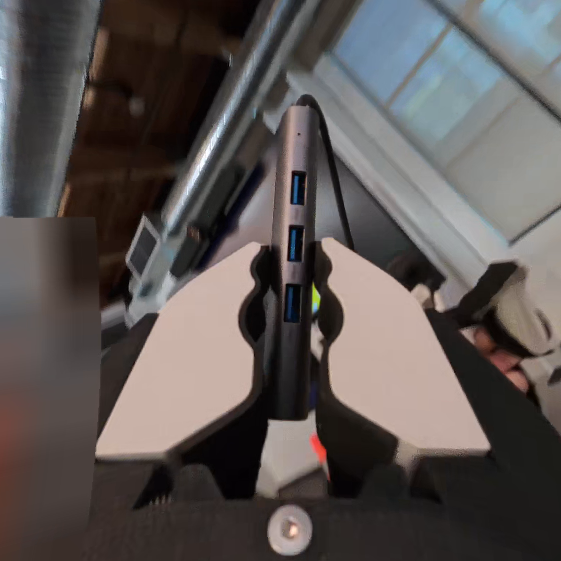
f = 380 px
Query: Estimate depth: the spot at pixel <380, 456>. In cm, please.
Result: I'd say 6.7 cm.
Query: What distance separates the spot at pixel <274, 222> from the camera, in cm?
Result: I'd say 13.5 cm.
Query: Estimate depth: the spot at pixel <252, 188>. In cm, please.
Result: The spot at pixel <252, 188> sits about 186.3 cm away.
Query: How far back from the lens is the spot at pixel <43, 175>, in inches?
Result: The camera is 88.1 in from the spot at pixel <43, 175>.
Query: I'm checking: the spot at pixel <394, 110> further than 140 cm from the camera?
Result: Yep.
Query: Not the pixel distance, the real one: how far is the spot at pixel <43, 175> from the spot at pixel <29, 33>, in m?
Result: It's about 0.835 m.
